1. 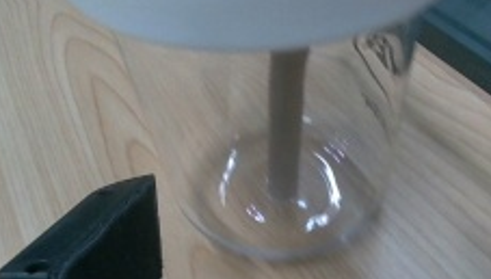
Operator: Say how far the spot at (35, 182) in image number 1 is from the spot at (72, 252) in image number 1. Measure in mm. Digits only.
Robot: 126
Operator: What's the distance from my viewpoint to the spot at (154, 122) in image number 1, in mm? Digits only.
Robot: 198
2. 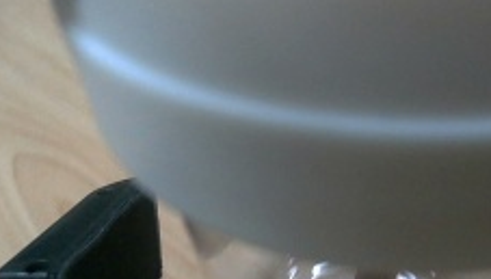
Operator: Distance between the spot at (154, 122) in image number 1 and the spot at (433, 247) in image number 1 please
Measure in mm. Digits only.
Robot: 119
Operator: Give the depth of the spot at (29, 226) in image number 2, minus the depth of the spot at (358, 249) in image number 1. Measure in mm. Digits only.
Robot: 26
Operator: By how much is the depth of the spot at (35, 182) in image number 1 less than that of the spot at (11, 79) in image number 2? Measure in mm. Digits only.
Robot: 72
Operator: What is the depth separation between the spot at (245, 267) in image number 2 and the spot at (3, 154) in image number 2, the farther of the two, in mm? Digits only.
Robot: 72
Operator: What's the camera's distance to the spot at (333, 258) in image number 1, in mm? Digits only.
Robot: 144
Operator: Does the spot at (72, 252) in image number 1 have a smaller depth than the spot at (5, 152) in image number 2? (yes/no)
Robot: yes
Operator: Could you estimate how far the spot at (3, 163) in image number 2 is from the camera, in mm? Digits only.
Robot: 200
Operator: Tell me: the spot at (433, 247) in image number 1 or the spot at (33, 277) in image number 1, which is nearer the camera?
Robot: spot at (33, 277) in image number 1
